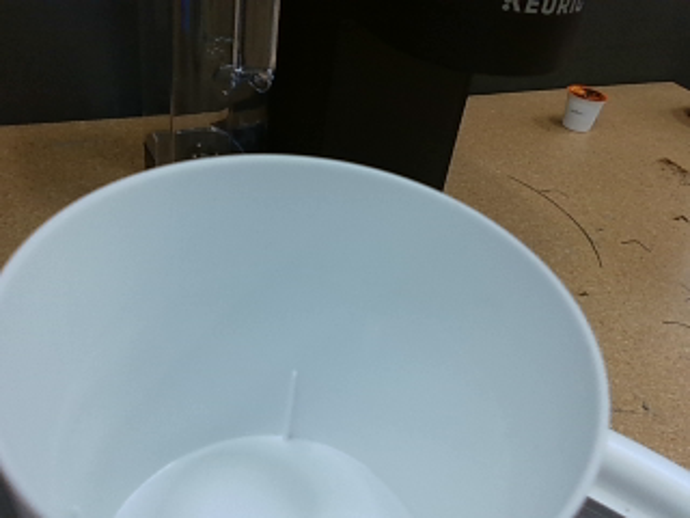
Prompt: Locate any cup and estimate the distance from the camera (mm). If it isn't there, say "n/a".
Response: (x=302, y=346), 129 mm

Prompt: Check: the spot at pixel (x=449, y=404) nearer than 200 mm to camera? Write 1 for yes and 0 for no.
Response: 1

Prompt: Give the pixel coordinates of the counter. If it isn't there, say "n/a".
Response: (x=583, y=238)

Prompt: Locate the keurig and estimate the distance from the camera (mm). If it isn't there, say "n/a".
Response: (x=408, y=87), 453 mm

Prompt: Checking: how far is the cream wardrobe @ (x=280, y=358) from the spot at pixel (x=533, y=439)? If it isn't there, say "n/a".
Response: n/a

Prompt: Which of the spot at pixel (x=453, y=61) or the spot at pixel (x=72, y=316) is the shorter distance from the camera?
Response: the spot at pixel (x=72, y=316)

